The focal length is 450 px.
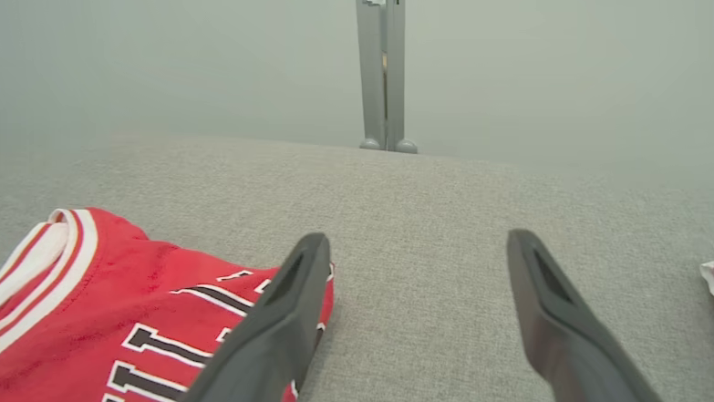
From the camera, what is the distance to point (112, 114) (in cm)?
96.0

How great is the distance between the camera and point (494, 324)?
27.1 cm

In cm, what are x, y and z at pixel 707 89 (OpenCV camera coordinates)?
(51.7, -16.6, 61.0)

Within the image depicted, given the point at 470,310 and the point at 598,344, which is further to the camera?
the point at 470,310

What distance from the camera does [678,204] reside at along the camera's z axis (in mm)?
380

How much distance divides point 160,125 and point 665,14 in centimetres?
89.9

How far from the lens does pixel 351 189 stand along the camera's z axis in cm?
41.8

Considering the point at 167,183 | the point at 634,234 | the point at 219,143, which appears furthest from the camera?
the point at 219,143

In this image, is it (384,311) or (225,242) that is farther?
(225,242)

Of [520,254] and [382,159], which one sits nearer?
[520,254]

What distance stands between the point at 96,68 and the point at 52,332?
82.7 centimetres

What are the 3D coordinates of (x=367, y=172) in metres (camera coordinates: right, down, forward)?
(0.011, -0.028, 0.453)

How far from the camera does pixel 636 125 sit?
0.666 meters

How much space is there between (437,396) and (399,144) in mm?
617

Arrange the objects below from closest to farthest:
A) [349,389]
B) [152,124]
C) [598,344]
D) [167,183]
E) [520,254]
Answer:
[598,344] → [520,254] → [349,389] → [167,183] → [152,124]

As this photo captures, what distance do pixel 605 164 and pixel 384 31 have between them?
42.5 cm

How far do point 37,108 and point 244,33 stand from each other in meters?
0.543

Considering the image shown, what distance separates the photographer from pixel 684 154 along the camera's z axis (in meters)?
0.665

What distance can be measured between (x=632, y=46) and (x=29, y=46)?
42.76 inches

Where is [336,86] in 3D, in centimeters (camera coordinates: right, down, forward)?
(-3.3, -19.9, 78.8)

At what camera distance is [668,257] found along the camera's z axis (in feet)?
1.028

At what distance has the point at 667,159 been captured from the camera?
0.677 meters

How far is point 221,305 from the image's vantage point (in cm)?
24.4
